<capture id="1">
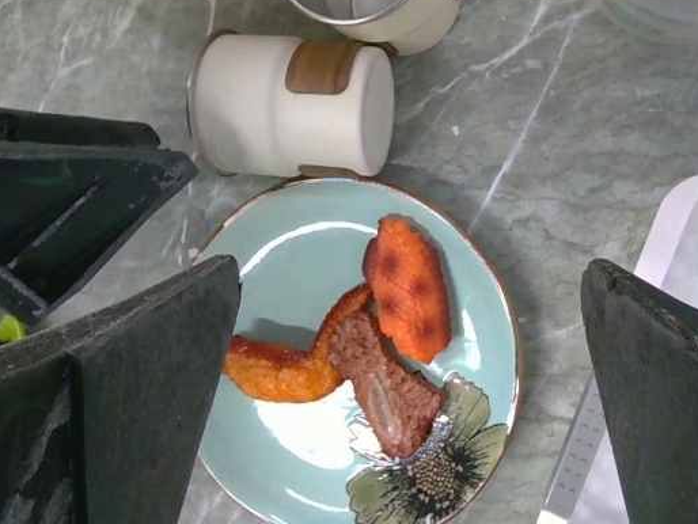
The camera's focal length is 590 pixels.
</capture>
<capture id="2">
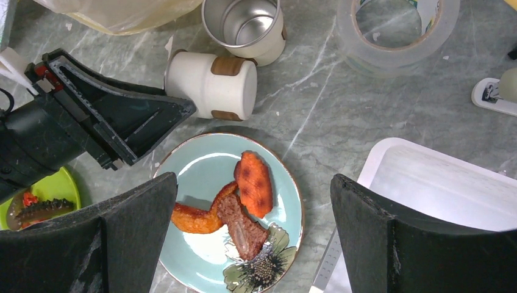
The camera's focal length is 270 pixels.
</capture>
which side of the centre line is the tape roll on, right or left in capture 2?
right
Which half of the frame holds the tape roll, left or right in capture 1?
right
